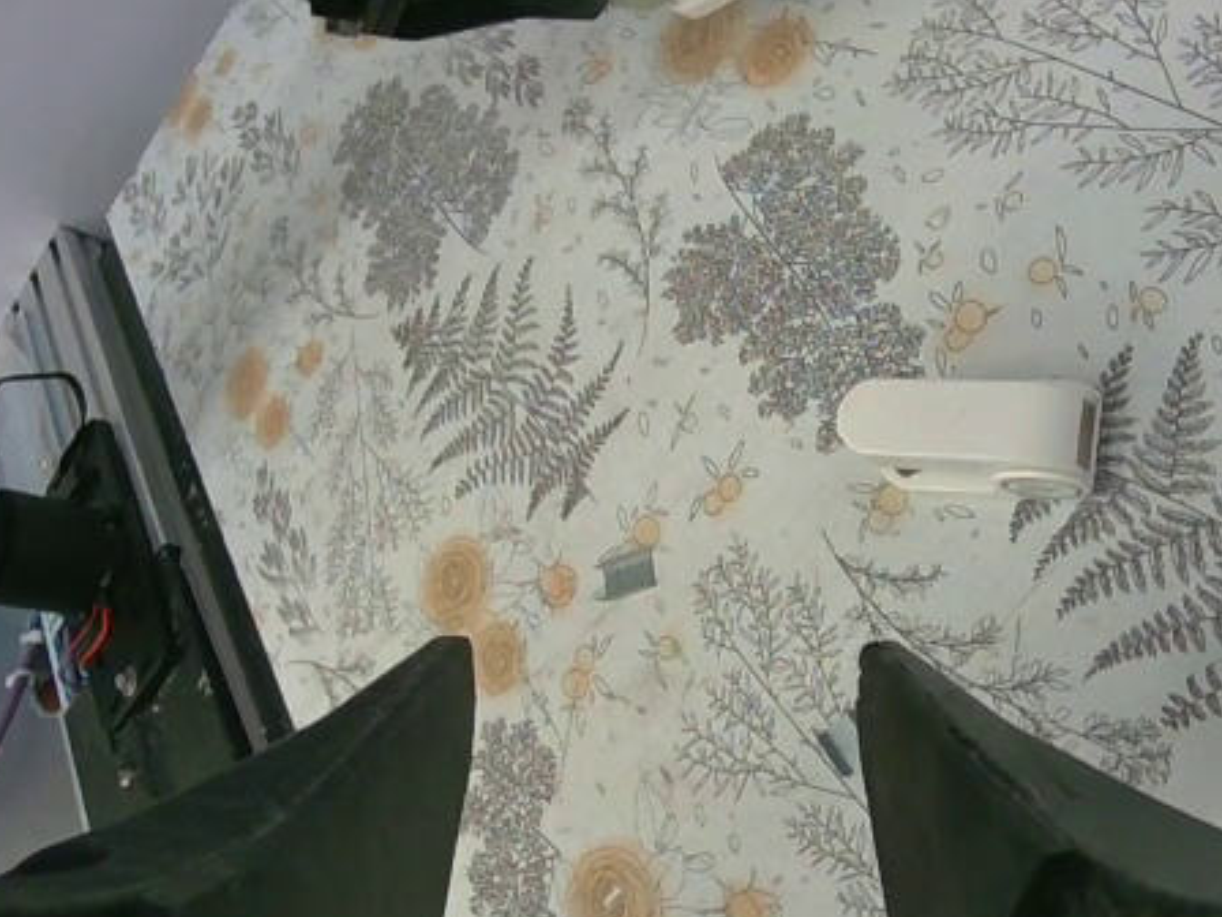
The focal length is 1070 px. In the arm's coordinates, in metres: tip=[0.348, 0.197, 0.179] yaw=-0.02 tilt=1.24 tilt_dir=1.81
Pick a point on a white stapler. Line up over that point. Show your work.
White stapler: pixel (942, 438)
Spot straight below the gripper: (1055, 748)
Gap right in the image: about -0.011 m
Gap up in the image: about 0.078 m
Image right, in the arm's axes = (cos(yaw), sin(yaw)) = (cos(-0.02), sin(-0.02)) = (1.000, -0.020)
Image up, in the arm's axes = (-sin(yaw), cos(yaw)) = (0.020, 1.000)
Move = gap right * image right + gap up * image up = -0.011 * (1.000, -0.020) + 0.078 * (0.020, 1.000) = (-0.009, 0.078) m
Target = tip + move = (0.348, 0.197) + (-0.009, 0.078) = (0.339, 0.275) m
Length of the move = sqrt((-0.009)^2 + 0.078^2) = 0.079 m
Lined up before the move (within 0.02 m)? 0.079 >= 0.02, so no
